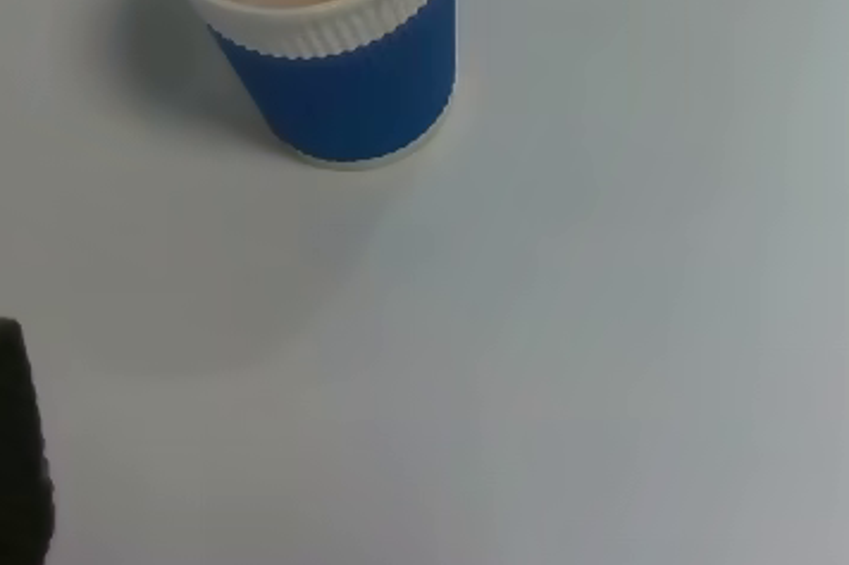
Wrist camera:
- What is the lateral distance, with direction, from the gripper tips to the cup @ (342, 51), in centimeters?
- Roughly 6.5cm to the left.
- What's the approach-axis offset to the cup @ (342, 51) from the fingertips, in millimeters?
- 223mm forward.
